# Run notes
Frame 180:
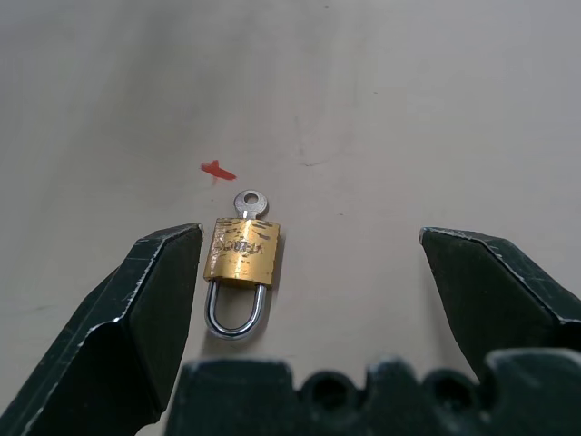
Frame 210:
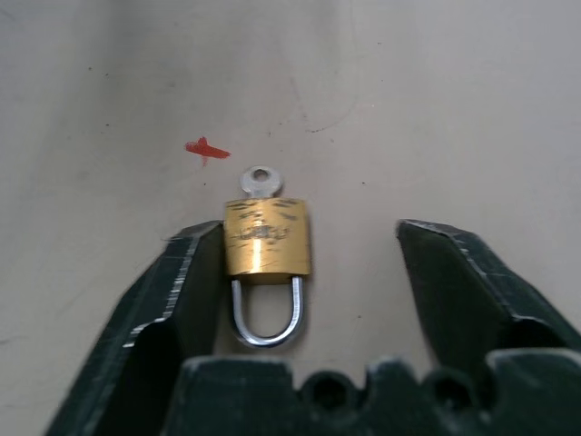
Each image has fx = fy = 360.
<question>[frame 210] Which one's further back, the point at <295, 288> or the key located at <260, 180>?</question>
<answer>That's the key located at <260, 180>.</answer>
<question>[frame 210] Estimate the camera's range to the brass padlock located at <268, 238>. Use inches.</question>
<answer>That's 3.9 in.</answer>
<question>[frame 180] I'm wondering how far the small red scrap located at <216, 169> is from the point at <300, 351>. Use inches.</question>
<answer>Estimated: 3.1 in.</answer>
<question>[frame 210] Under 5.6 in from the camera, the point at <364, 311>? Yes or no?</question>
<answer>yes</answer>
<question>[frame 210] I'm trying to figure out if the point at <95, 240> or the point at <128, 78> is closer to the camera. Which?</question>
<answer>The point at <95, 240> is in front.</answer>
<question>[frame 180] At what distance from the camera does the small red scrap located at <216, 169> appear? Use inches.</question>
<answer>I'd say 5.9 in.</answer>
